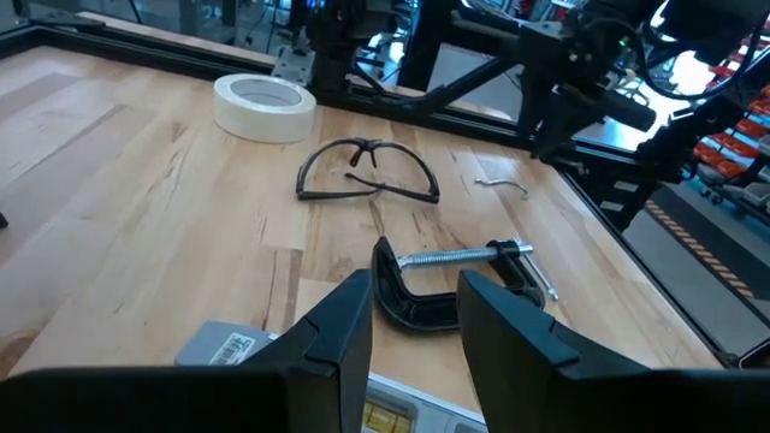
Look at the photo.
Q1. State whether the white tape roll appears left or right of the gripper.
A1. left

Q2. what's the forward distance to the white tape roll from the fingertips along the tool axis
I need it in mm. Digits only.
A2. 342

